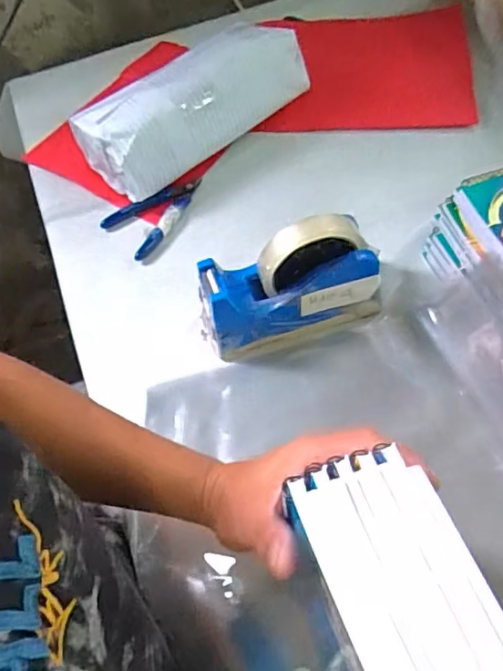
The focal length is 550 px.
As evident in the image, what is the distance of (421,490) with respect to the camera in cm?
24.7

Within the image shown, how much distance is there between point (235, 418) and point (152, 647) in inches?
8.86

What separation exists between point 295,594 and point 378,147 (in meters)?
0.477

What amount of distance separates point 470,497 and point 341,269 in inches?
8.37

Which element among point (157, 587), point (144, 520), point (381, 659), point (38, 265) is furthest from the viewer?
point (38, 265)

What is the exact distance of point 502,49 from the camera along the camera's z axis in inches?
25.88

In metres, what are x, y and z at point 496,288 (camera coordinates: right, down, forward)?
(0.211, -0.041, 0.468)

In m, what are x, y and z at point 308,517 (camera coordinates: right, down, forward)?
(0.026, 0.082, 0.250)

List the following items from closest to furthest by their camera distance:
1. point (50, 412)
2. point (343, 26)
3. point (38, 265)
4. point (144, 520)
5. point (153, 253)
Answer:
point (50, 412) < point (144, 520) < point (153, 253) < point (343, 26) < point (38, 265)

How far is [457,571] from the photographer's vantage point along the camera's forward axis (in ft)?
0.760

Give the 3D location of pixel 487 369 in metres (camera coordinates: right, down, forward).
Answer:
(0.204, 0.029, 0.474)

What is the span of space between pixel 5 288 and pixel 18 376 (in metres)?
0.902

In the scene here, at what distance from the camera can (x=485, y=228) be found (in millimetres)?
457

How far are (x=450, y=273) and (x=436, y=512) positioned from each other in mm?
319

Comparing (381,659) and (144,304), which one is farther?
(144,304)

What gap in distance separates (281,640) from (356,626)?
189 millimetres

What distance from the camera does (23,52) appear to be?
82.8cm

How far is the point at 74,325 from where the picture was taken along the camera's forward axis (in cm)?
59.4

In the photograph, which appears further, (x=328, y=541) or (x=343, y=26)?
(x=343, y=26)

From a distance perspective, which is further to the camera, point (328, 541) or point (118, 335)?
point (118, 335)

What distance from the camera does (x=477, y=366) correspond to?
1.568 ft

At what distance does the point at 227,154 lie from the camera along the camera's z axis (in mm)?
638

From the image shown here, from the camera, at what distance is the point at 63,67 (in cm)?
76.3
